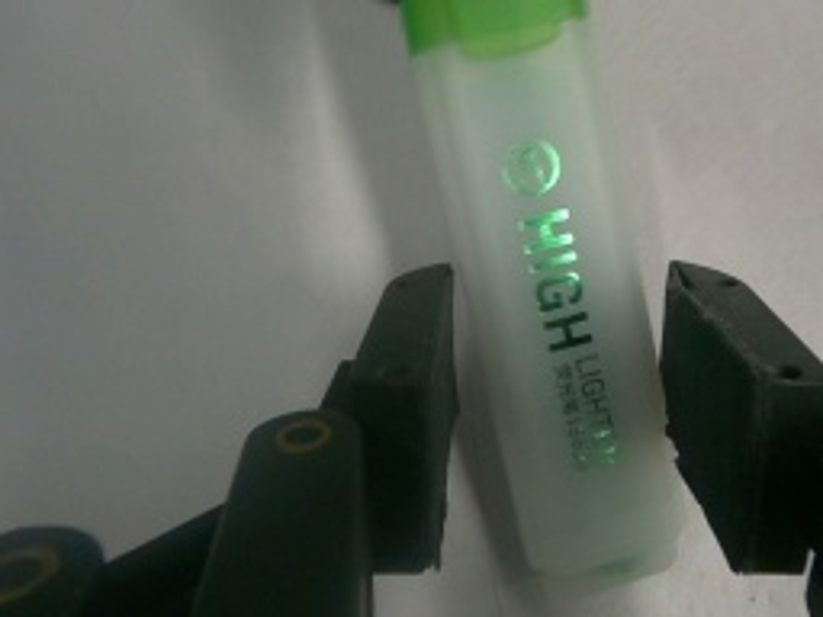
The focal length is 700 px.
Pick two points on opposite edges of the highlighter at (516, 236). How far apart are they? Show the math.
True size ≈ 2.0 cm
Edges: (453, 249), (624, 216)
Size in pixels = √((624 - 453)² + (249 - 216)²) = 174 px
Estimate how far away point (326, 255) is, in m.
0.119
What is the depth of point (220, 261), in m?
0.117
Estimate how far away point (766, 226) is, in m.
0.134
